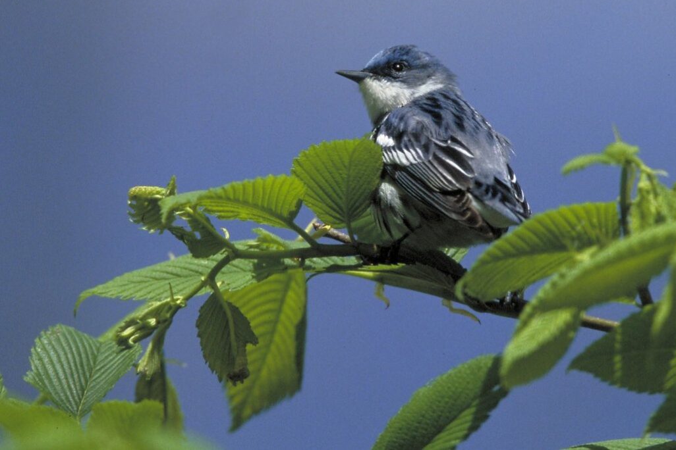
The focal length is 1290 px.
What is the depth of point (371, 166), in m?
0.33
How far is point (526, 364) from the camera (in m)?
0.24
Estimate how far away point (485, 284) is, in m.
0.26
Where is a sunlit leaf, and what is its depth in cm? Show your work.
Pixel: (172, 278)
Edges: (80, 294), (255, 267)
Apparent size = sqrt((255 - 80)^2 + (294 - 267)^2) = 177 px
Physical size: about 4.9 cm
Depth = focal length * physical size / apparent size = 1290 * 4.9 / 177 = 35.7 cm
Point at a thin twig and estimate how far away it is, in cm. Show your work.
Pixel: (478, 304)
Edges: (312, 224), (608, 330)
Apparent size = sqrt((608 - 312)^2 + (330 - 224)^2) = 314 px
Physical size: about 8.6 cm
Depth = focal length * physical size / apparent size = 1290 * 8.6 / 314 = 35.3 cm
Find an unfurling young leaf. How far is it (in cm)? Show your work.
Pixel: (272, 345)
Edges: (242, 424), (286, 271)
Apparent size = sqrt((286 - 242)^2 + (424 - 271)^2) = 159 px
Physical size: about 3.6 cm
Depth = focal length * physical size / apparent size = 1290 * 3.6 / 159 = 29.2 cm
